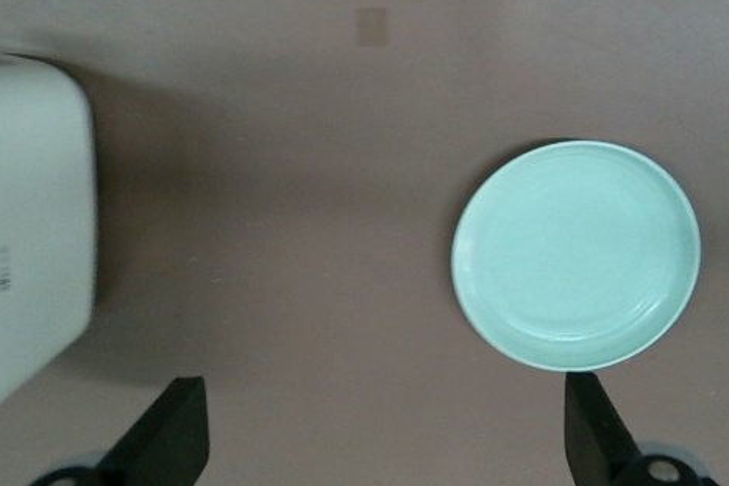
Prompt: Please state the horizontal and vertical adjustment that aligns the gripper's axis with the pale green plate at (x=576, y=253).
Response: right 13.4 centimetres, then down 4.6 centimetres

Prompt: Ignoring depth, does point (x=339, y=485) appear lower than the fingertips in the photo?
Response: yes

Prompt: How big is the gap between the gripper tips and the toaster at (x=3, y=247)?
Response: 34.9 centimetres

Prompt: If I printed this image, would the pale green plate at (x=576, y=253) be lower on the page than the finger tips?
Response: no

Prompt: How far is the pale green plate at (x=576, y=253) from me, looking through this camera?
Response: 50.4 centimetres

